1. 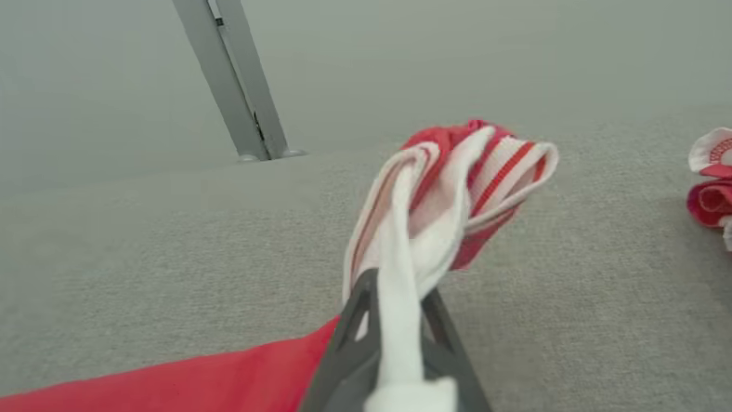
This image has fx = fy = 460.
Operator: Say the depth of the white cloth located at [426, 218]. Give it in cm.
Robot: Maybe 11.1 centimeters.
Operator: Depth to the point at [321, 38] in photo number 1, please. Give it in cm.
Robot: Estimated at 59.6 centimeters.
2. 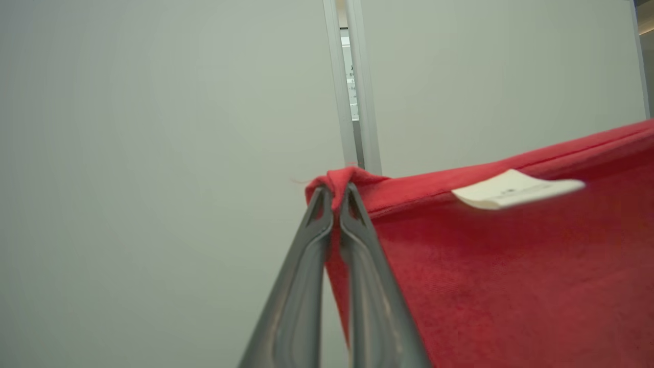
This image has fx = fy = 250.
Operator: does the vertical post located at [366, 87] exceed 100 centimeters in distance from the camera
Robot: nope
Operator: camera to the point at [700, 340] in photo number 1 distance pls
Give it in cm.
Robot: 16.4 centimeters or so.
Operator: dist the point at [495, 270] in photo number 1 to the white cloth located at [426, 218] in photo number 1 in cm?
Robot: About 11.4 centimeters.
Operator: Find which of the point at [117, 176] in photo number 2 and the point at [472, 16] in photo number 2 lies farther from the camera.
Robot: I'd go with the point at [472, 16] in photo number 2.
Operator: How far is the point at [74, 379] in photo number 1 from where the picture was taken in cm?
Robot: About 20.2 centimeters from the camera.
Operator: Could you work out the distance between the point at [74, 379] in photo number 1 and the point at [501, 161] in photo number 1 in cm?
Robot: My estimate is 20.6 centimeters.
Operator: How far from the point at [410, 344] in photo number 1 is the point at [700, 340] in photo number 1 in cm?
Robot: 14.9 centimeters or so.
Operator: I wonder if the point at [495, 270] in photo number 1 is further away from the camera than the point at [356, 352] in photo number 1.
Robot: yep
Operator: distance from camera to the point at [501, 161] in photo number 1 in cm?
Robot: It's 12.6 centimeters away.
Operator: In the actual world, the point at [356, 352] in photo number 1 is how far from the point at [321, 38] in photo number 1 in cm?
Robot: It's about 57.1 centimeters.
